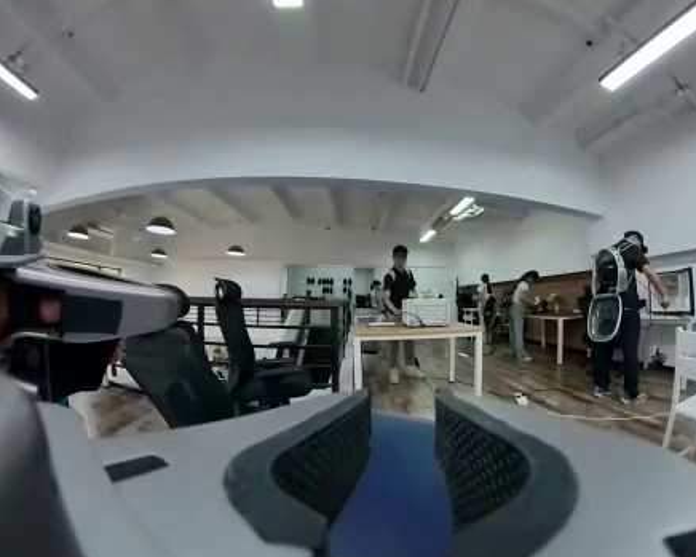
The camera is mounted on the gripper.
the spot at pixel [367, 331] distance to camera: 2.03 meters
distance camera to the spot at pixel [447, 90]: 2.07 meters
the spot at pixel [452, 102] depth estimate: 2.07 meters
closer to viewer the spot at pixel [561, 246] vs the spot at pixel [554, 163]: the spot at pixel [554, 163]
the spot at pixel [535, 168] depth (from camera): 2.01 meters
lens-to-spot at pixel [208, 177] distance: 2.09 meters
